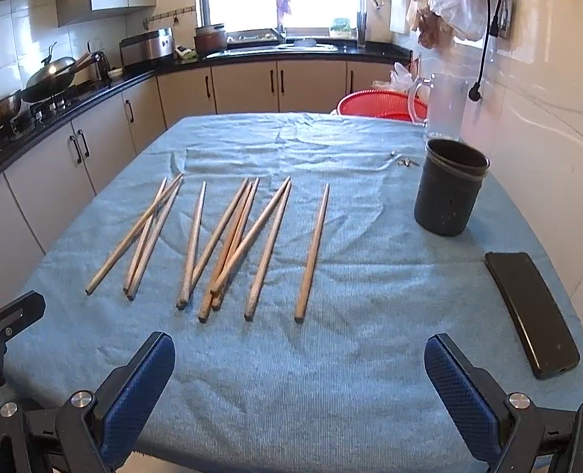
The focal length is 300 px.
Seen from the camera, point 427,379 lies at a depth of 0.207 meters.
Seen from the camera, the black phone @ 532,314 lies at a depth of 0.233 meters.
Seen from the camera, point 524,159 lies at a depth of 0.503 meters.
